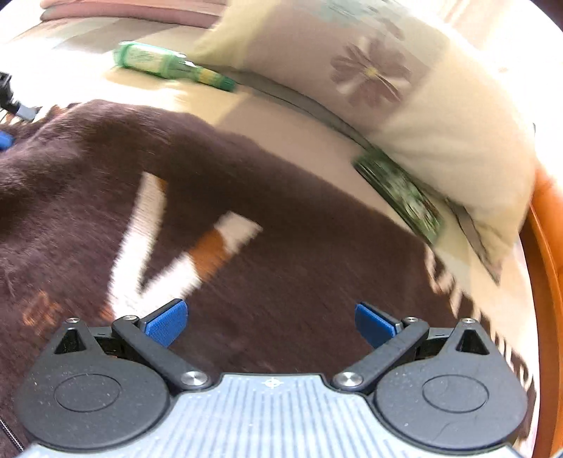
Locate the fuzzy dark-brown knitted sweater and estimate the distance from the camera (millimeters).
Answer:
[267, 218], 203 millimeters

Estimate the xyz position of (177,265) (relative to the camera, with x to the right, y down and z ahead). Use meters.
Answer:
(-0.066, 0.017, 0.173)

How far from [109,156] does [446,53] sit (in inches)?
16.04

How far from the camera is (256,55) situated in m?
0.32

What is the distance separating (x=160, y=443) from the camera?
3.4 cm

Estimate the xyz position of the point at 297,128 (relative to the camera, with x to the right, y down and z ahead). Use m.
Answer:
(0.033, -0.155, 0.336)

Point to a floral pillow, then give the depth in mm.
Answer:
(404, 81), 264 mm

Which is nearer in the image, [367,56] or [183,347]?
[183,347]

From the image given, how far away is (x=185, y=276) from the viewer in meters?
0.17

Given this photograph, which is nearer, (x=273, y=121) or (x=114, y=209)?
(x=114, y=209)

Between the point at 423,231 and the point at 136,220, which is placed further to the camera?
the point at 423,231

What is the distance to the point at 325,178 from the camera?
300mm

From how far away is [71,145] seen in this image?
6.93 inches

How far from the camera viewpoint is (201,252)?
0.593 feet

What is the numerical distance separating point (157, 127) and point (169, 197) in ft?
0.24

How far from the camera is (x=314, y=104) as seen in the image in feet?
1.12

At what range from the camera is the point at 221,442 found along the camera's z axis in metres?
0.04

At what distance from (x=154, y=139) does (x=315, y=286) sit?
0.18 m

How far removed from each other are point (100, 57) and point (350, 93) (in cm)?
48.2
